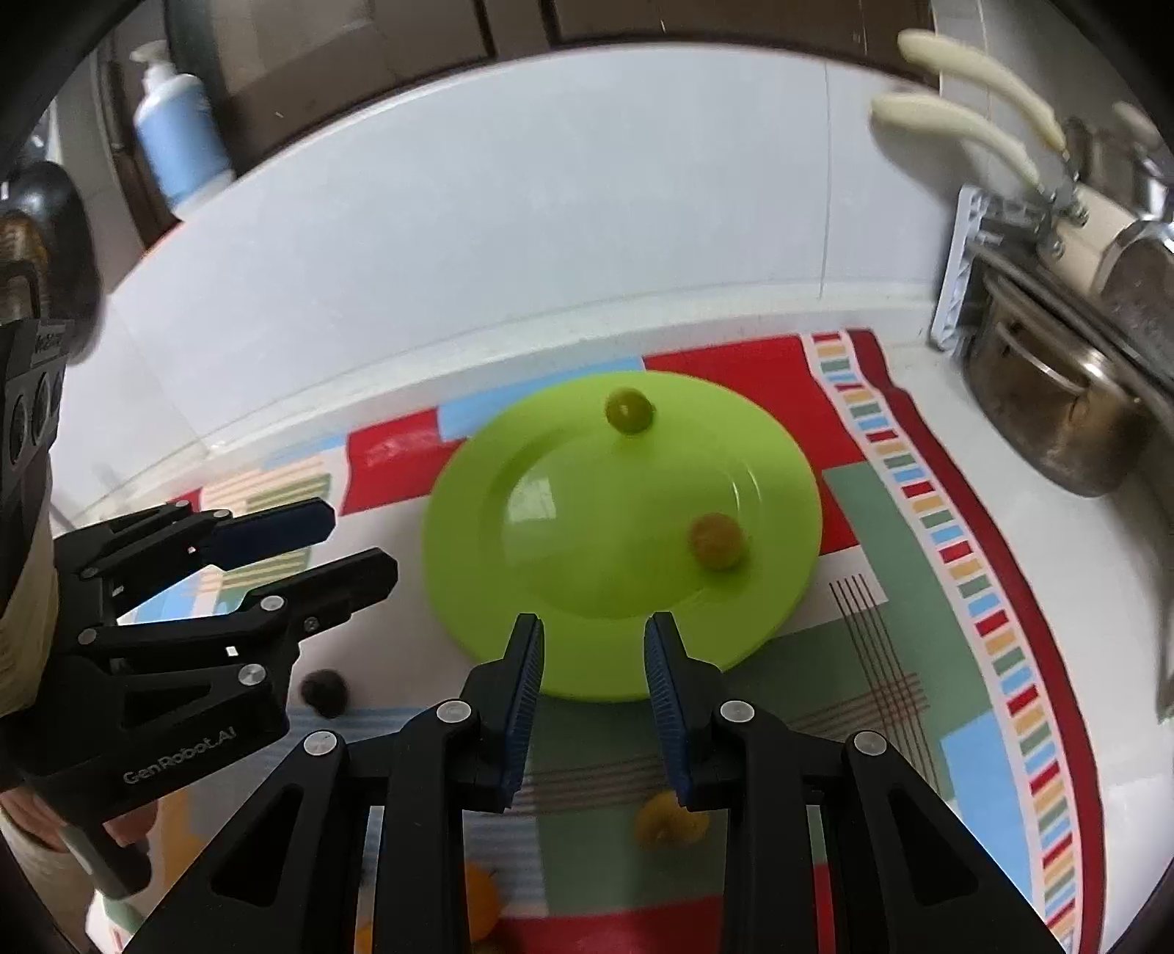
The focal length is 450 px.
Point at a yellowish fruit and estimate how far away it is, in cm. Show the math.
Position in the image: (715, 534)
Endpoints: (706, 514), (728, 569)
Size in the image = √((728 − 706)² + (569 − 514)²) = 59 px
Real size ≈ 2.9 cm
Distance from the camera = focal length × real size ÷ size in the image = 450 × 2.9 ÷ 59 = 22.1 cm
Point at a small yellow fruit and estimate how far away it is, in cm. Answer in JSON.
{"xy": [662, 823], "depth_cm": 13.5}
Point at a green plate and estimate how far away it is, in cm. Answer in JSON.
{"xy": [564, 518], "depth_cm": 25.5}
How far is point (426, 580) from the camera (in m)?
0.225
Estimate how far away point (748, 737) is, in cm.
6.9
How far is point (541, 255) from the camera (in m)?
0.269
